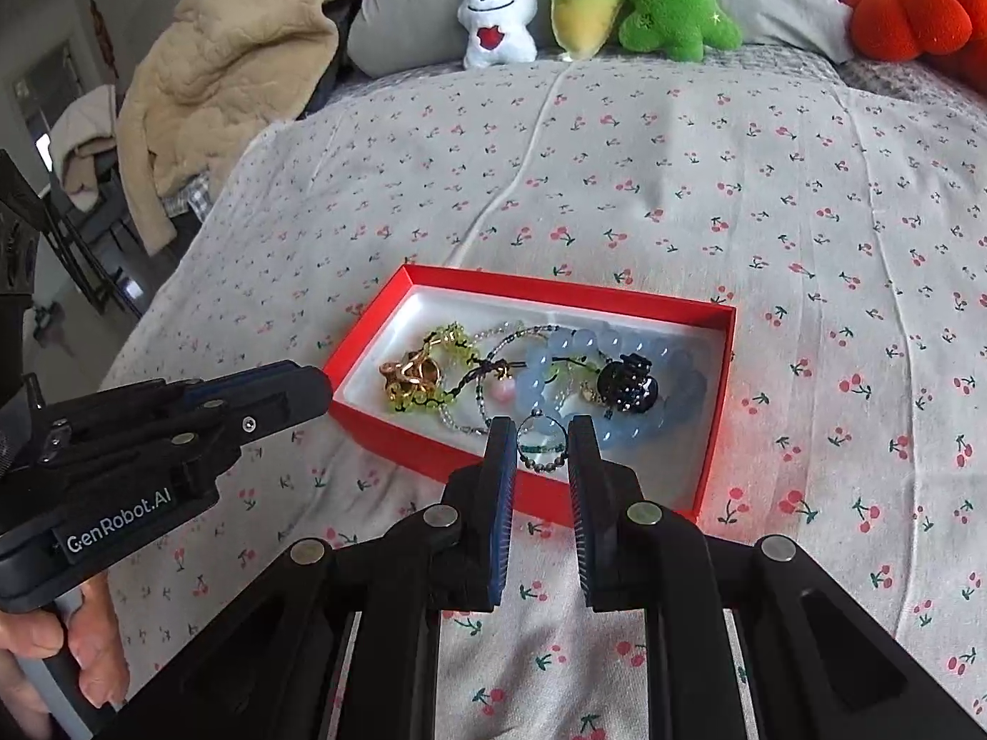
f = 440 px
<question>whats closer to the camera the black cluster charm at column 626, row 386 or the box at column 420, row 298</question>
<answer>black cluster charm</answer>
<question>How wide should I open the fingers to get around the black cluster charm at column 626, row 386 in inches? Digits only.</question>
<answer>1.0</answer>
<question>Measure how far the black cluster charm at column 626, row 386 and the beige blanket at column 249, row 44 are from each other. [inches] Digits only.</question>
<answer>40.3</answer>
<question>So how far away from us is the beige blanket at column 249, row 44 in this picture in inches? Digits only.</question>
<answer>25.3</answer>
